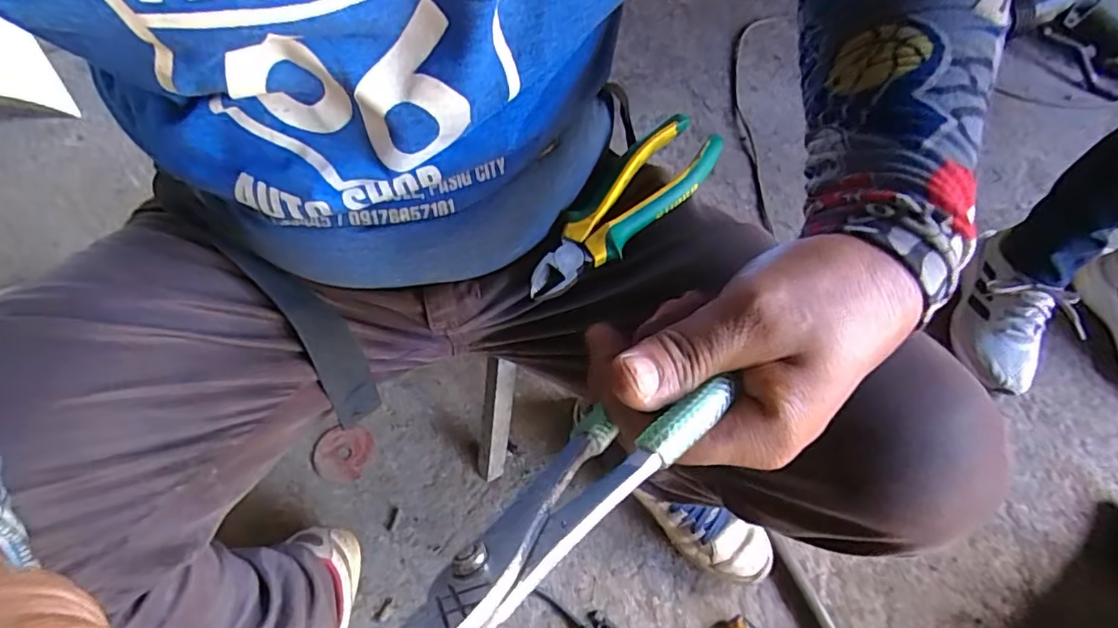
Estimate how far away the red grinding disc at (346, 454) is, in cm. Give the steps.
Edges: (311, 452), (373, 452)
Physical size across the view ≈ 7.7 cm
Size in the image = 373 - 311 = 62 px
Focal length ≈ 560 px
Depth = focal length · physical size / size in the image = 560 · 7.7 / 62 = 69.5 cm
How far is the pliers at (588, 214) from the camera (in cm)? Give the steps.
Edges: (531, 299), (717, 135)
Physical size across the view ≈ 16.9 cm
Size in the image = √((717 - 531)² + (299 - 135)²) = 248 px
Depth = focal length · physical size / size in the image = 560 · 16.9 / 248 = 38.2 cm
